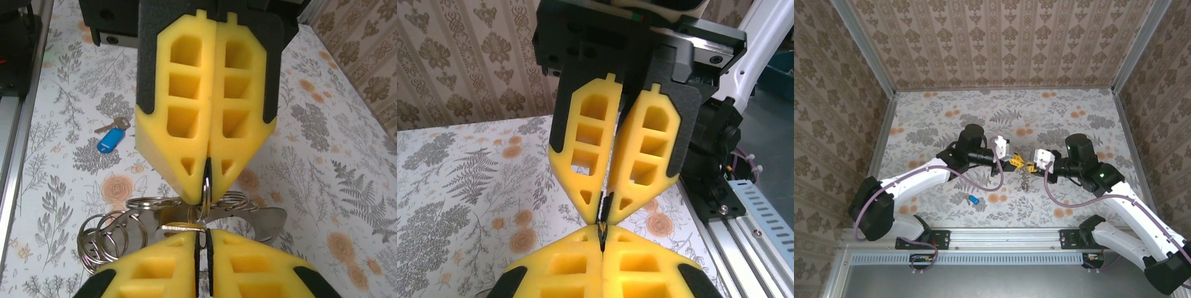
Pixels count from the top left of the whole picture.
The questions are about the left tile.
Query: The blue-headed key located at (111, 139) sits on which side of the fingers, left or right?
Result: left
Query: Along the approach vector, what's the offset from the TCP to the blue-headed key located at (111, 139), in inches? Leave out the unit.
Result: 10.1
